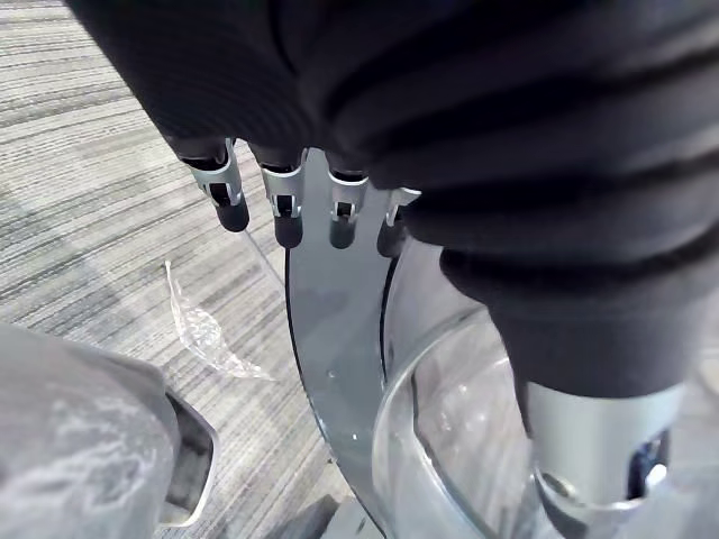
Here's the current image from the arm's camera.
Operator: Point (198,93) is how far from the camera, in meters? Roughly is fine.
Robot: 0.07 meters or so.
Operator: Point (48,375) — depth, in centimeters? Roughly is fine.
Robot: I'd say 10 centimeters.
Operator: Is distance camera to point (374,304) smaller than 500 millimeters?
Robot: Yes.
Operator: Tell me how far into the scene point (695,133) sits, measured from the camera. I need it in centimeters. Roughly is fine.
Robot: I'd estimate 4 centimeters.
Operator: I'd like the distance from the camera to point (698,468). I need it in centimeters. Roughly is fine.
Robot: Depth: 14 centimeters.
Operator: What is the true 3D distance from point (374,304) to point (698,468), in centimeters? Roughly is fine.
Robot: Somewhere around 16 centimeters.
